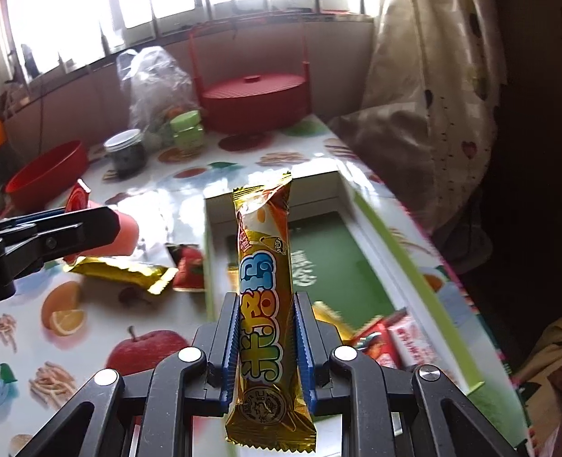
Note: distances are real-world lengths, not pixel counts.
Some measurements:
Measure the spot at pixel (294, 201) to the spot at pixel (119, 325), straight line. 0.215 m.
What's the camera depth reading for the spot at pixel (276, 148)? 0.424 m.
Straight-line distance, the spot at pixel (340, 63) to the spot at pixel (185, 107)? 0.439 m.
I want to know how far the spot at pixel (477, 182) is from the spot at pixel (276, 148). 0.467 m.
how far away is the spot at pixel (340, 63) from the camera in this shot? 0.648 m.
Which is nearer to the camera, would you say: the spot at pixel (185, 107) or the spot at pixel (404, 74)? The spot at pixel (185, 107).
